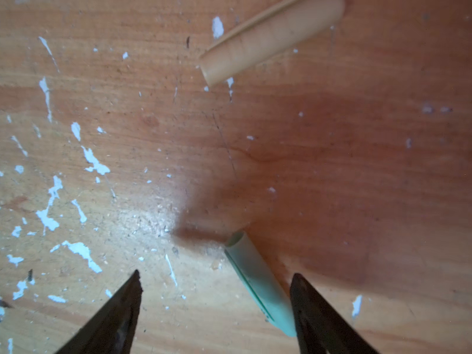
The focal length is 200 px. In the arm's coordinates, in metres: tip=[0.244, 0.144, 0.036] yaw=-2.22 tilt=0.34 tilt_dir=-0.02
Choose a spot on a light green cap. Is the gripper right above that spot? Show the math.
Light green cap: pixel (259, 284)
Where the gripper would land: (221, 257)
Gap right in the image ≈ 0.022 m
Gap up in the image ≈ -0.007 m
Image right, in the arm's axes = (cos(yaw), sin(yaw)) = (cos(-2.22), sin(-2.22)) = (-0.605, -0.797)
Image up, in the arm's axes = (-sin(yaw), cos(yaw)) = (0.797, -0.605)
Move = gap right × image right + gap up × image up = 0.022 × (-0.605, -0.797) + (-0.007) × (0.797, -0.605) = (-0.019, -0.013) m
New position = tip + move = (0.244, 0.144) + (-0.019, -0.013) = (0.225, 0.131) m
Length of the move = √((-0.019)² + (-0.013)²) = 0.023 m
Lined up (within 0.02 m)? 0.023 ≥ 0.02, so no
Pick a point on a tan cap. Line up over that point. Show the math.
Tan cap: pixel (270, 39)
Where the gripper would land: (221, 257)
Gap right in the image ≈ 0.022 m
Gap up in the image ≈ 0.102 m
Image right, in the arm's axes = (cos(yaw), sin(yaw)) = (cos(-2.22), sin(-2.22)) = (-0.605, -0.797)
Image up, in the arm's axes = (-sin(yaw), cos(yaw)) = (0.797, -0.605)
Move = gap right × image right + gap up × image up = 0.022 × (-0.605, -0.797) + 0.102 × (0.797, -0.605) = (0.068, -0.079) m
New position = tip + move = (0.244, 0.144) + (0.068, -0.079) = (0.312, 0.065) m
Length of the move = √(0.068² + (-0.079)²) = 0.104 m
Lined up already (within 0.02 m)? 0.104 ≥ 0.02, so no
